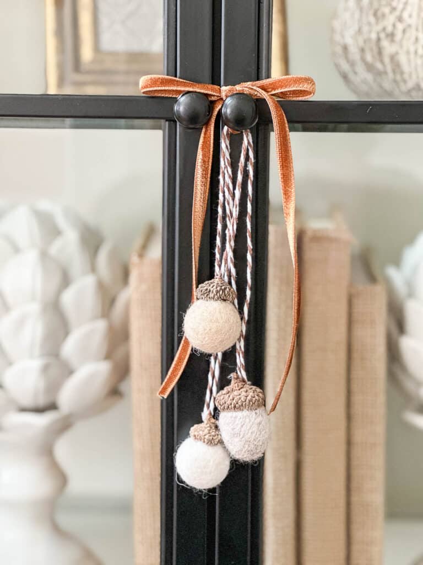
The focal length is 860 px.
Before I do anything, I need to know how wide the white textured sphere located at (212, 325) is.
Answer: approx. 3.6cm
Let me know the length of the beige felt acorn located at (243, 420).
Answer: approx. 5.8cm
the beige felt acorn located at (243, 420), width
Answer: approx. 3.2cm
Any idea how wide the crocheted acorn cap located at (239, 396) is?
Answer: approx. 3.1cm
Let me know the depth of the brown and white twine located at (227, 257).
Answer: approx. 57.2cm
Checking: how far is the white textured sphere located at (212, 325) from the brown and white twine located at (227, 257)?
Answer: approx. 5.2cm
